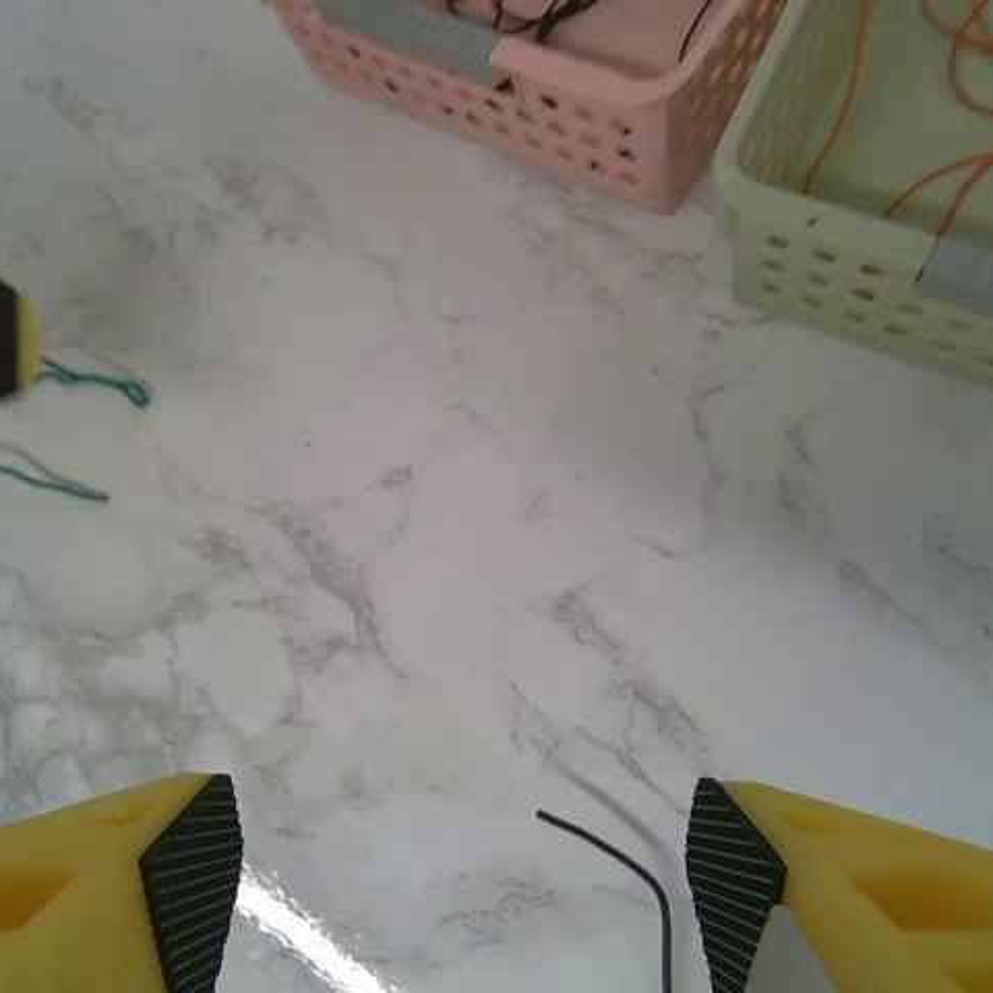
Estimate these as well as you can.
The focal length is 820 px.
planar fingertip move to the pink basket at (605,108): right 5 cm; up 7 cm
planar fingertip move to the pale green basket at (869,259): right 11 cm; up 4 cm
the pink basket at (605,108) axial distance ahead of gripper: 23 cm
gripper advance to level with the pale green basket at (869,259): 16 cm
